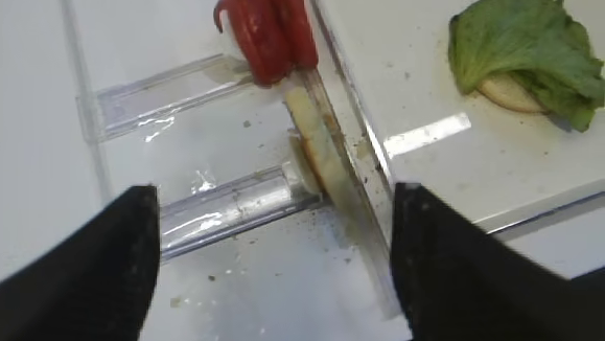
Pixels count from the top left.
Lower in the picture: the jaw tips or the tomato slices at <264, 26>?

The jaw tips are lower in the picture.

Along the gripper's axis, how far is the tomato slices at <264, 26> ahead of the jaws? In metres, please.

Close to 0.245 metres.

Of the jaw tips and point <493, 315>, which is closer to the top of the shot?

The jaw tips are closer to the top edge than point <493, 315>.

